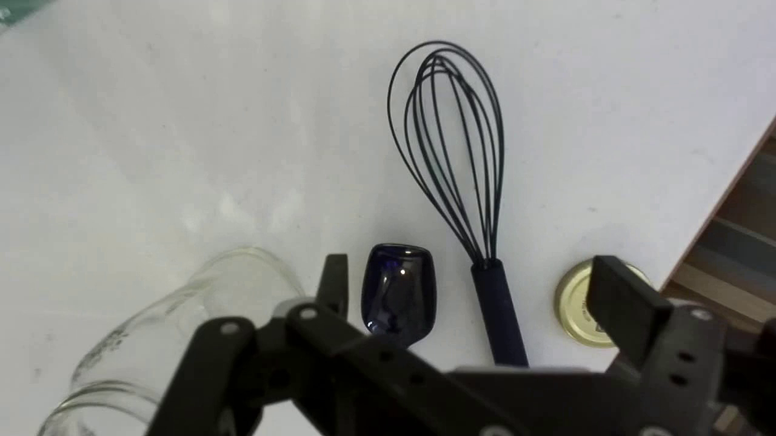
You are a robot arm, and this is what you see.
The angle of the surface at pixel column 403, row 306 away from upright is 81 deg.
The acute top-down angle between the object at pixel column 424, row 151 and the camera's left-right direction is 71 deg.
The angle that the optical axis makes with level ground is 78 deg.
